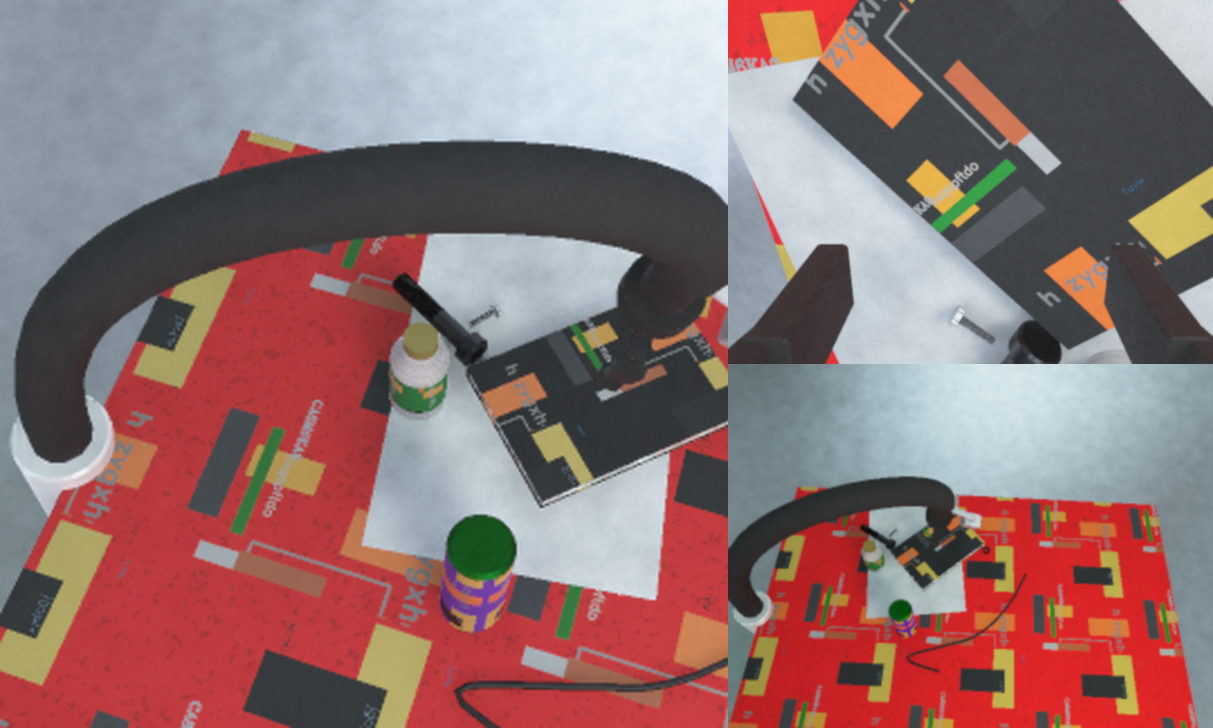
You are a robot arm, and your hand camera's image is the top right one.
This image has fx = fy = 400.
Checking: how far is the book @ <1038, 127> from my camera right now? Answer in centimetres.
18.7
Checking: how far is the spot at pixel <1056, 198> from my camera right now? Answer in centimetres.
20.2
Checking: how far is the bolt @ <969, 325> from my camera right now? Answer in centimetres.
26.9
